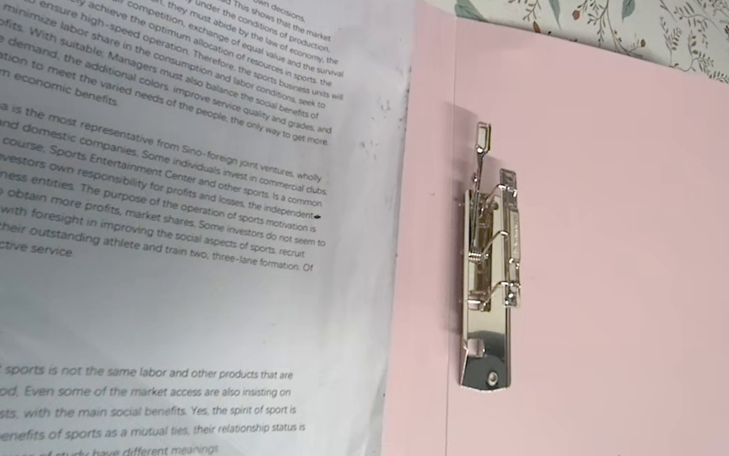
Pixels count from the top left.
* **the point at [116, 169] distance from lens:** 19.8 centimetres.
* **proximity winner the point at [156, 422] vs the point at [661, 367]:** The point at [156, 422].
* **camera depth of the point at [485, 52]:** 28.8 centimetres.
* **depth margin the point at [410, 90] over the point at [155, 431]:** 7.4 centimetres.
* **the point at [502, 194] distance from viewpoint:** 25.5 centimetres.
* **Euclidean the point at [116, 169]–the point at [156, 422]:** 8.9 centimetres.
